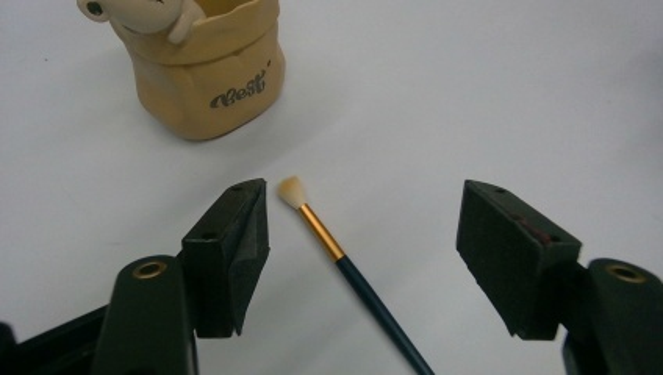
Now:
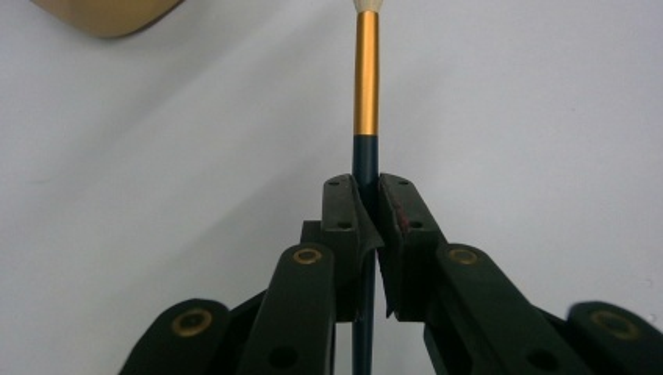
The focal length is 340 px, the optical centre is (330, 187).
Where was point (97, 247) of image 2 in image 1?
hidden
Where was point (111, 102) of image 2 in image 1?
[187, 187]
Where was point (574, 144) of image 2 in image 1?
hidden
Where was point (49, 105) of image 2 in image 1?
[138, 186]
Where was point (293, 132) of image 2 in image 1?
[329, 220]
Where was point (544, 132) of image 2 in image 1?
hidden
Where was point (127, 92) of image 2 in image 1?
[200, 181]
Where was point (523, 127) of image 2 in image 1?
hidden
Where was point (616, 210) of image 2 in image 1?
hidden
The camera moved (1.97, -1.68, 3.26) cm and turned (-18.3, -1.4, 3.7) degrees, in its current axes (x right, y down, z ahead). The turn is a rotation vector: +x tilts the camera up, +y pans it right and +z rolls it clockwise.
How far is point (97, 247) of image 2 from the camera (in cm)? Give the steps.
In image 1: hidden, so can't triangulate
Depth ≈ 13.7 cm
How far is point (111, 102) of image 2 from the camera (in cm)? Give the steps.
In image 1: (187, 187)
Lens distortion: small
Without the rotation = (187, 187) rotated by (18.3, 1.4, -3.7) degrees = (187, 85)
Parallax in x = 187 - 111 = 76 px
Pixels from centre = 187 - 330 = -143 px
Depth = (focal length * move right - pixels from centre * move ahead) / parallax = (340 * 1.97 - (-143) * 3.26) / 76 = (669.8 - (-466.18)) / 76 = 1135.98 / 76 = 14.9 cm
